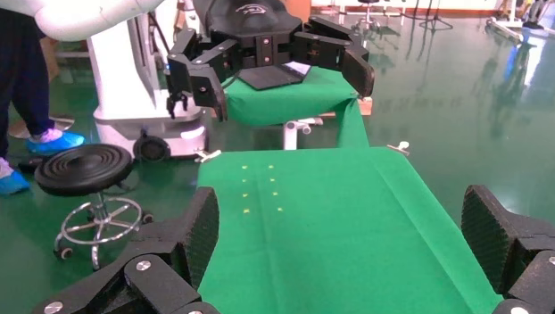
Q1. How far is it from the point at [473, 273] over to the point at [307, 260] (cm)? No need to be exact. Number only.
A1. 30

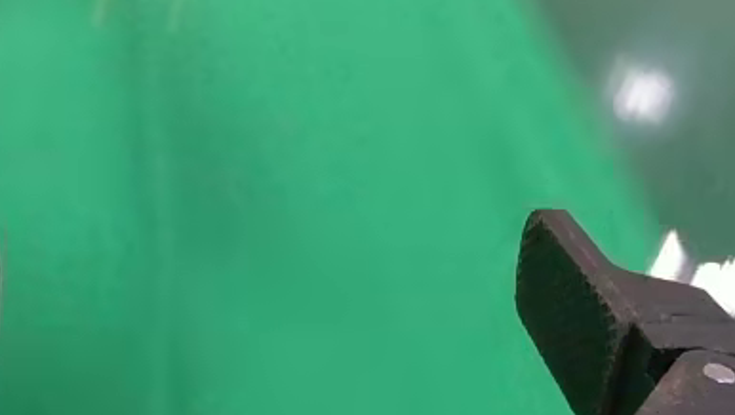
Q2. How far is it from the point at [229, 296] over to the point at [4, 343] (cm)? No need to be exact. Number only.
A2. 15

